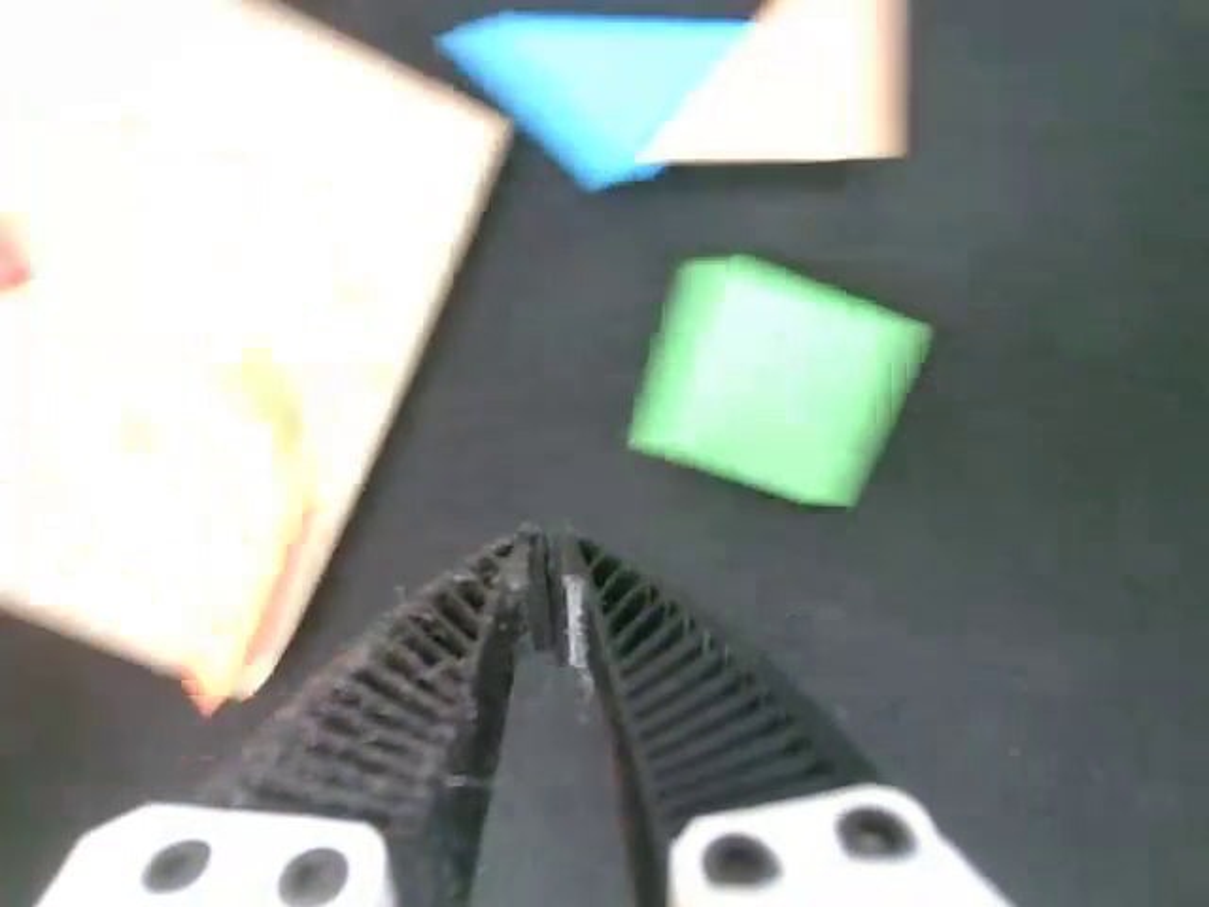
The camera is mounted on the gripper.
(1) open gripper how much for the green square?
Solution: 0.048 m
(2) What's the spatial distance between the blue triangle located at (590,84) and the green square located at (779,373)?
Solution: 0.057 m
(3) depth of the blue triangle
Solution: 0.138 m
